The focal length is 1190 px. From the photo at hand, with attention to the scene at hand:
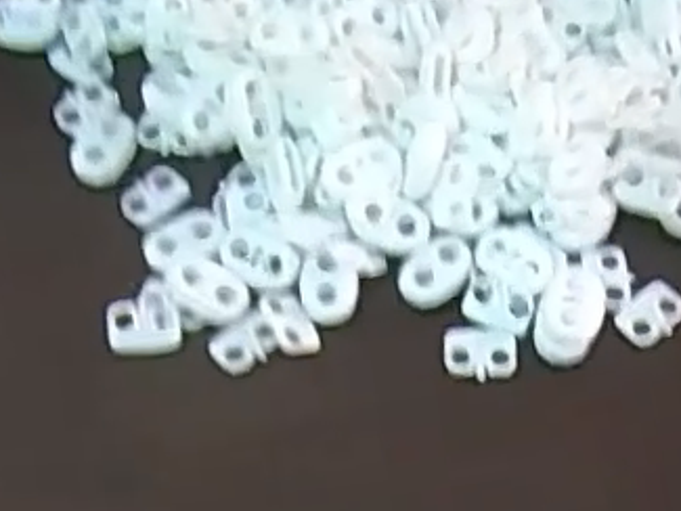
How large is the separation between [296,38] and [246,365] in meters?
0.096

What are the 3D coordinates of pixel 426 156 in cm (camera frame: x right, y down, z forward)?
(2.4, -2.7, 32.6)

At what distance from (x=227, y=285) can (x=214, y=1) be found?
9.3 centimetres

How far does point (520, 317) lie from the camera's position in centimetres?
31.0

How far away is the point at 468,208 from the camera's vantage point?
0.323 metres

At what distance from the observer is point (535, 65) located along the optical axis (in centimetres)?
33.7

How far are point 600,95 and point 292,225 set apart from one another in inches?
3.62

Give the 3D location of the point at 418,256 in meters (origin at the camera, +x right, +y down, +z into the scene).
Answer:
(0.021, 0.000, 0.320)

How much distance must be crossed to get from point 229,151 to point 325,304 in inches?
2.33

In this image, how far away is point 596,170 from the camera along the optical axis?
1.040 feet

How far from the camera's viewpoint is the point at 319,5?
0.367 meters

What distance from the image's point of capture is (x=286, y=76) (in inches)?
13.38

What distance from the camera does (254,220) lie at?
328 millimetres

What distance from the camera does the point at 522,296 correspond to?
0.311 m

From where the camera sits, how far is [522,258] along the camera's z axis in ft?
1.034

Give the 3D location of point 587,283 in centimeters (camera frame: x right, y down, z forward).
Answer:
(6.4, 0.7, 30.6)

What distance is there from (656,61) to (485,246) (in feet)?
0.256
